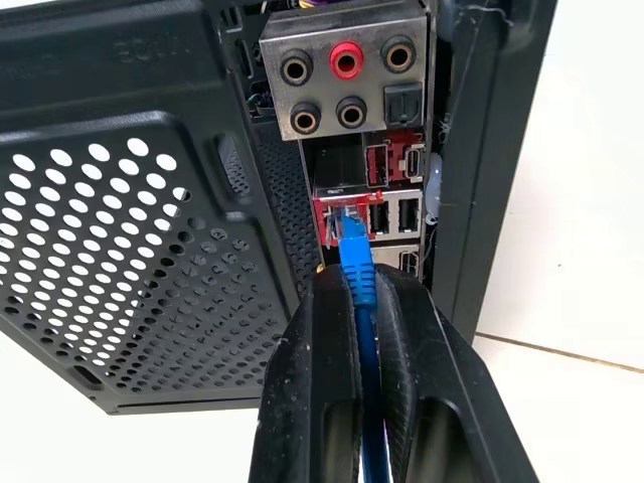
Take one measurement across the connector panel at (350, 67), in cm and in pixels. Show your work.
True size ≈ 3.8 cm
Edge pixels: (266, 77), (430, 58)
Apparent size = √((430 − 266)² + (77 − 58)²) = 165 px
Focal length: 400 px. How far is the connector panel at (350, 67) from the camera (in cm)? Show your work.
Distance from the camera = focal length × true size ÷ apparent size = 400 × 3.8 ÷ 165 = 9.2 cm
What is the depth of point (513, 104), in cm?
9.2
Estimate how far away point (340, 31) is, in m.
0.087
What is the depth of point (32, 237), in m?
0.120
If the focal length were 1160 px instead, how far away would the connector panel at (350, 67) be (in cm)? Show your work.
Distance from the camera = focal length × true size ÷ apparent size = 1160 × 3.8 ÷ 165 = 26.7 cm
